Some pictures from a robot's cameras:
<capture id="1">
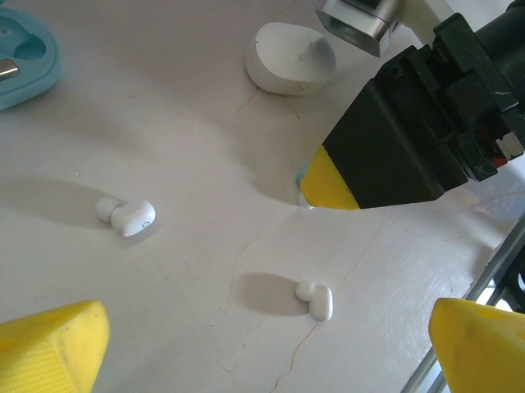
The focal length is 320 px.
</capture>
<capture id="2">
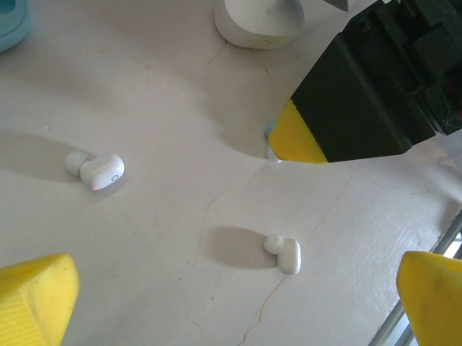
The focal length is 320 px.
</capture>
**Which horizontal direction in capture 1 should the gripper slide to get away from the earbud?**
Right

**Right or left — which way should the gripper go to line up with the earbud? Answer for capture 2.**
Left

